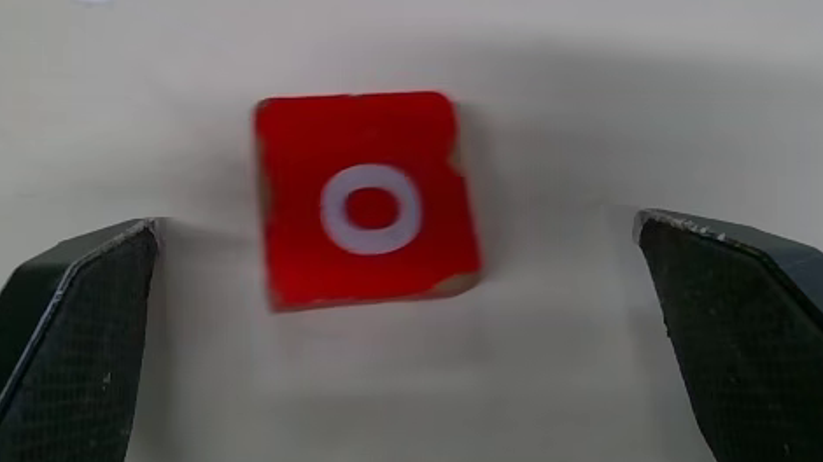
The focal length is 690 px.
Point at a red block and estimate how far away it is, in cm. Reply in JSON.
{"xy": [361, 182], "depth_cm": 10.0}
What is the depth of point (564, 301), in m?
0.104
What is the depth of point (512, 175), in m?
0.110
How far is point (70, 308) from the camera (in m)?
0.071
